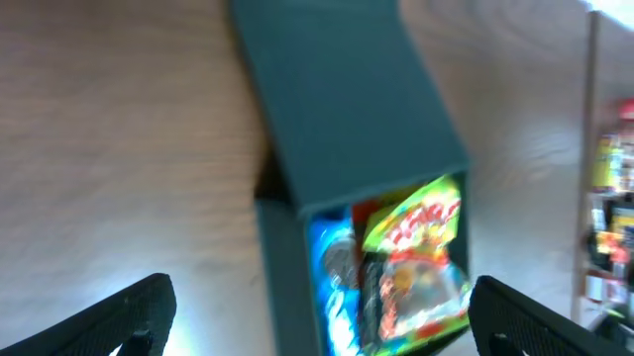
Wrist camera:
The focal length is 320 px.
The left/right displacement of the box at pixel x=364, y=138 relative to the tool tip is 3.6 centimeters to the right.
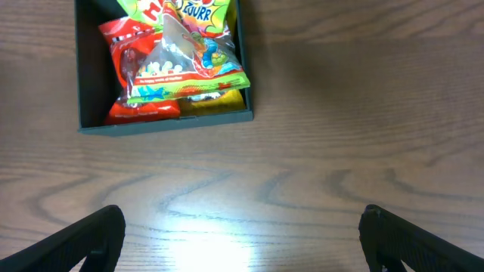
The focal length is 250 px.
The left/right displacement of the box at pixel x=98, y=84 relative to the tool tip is 18.4 centimeters to the left.
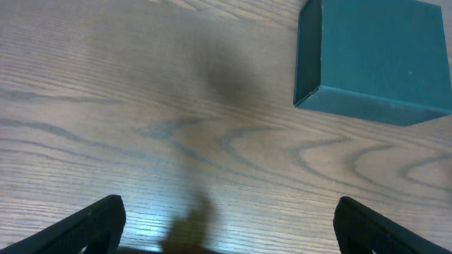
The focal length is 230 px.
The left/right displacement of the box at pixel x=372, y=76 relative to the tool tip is 19.7 centimeters to the right.
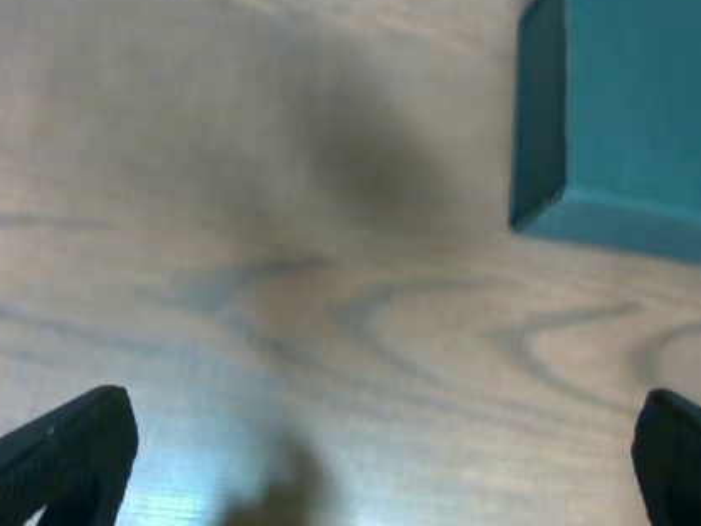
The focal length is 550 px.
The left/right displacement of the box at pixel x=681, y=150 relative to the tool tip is 18.5 centimeters to the right.
